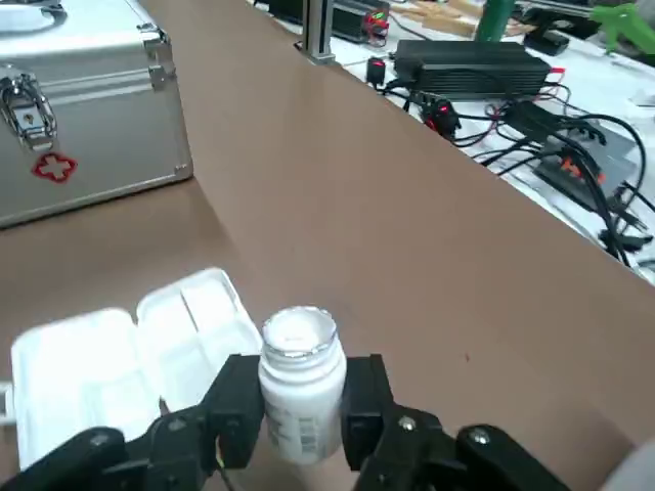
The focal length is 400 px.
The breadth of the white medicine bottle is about 2.5 centimetres.
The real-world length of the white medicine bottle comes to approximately 5.3 centimetres.
